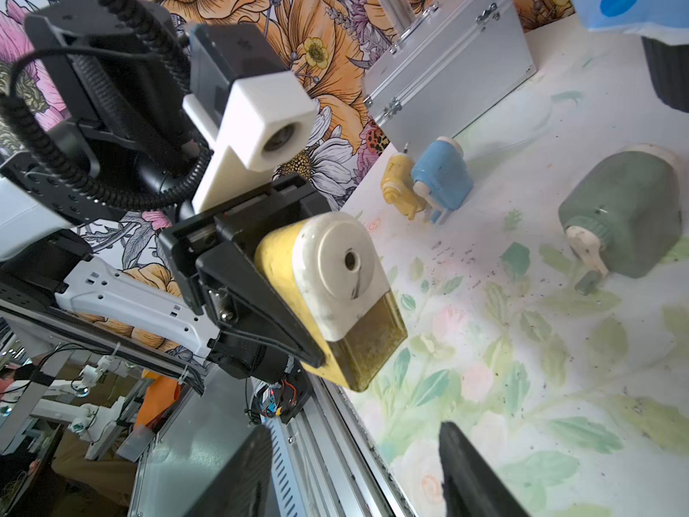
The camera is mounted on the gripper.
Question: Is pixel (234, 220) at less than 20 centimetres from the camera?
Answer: yes

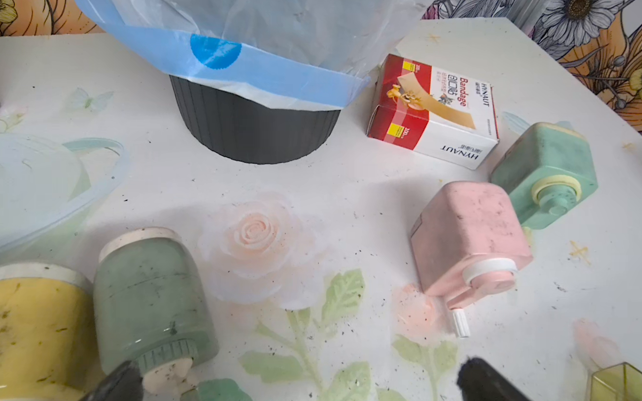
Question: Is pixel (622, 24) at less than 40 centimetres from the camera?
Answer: no

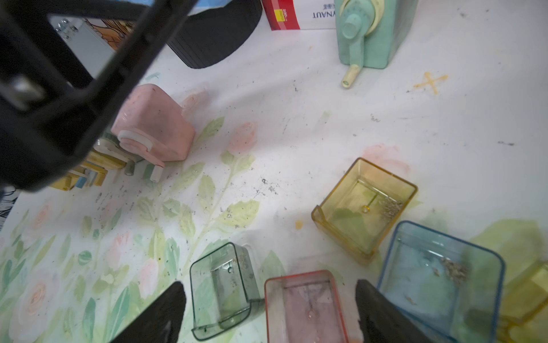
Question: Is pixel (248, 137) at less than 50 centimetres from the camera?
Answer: yes

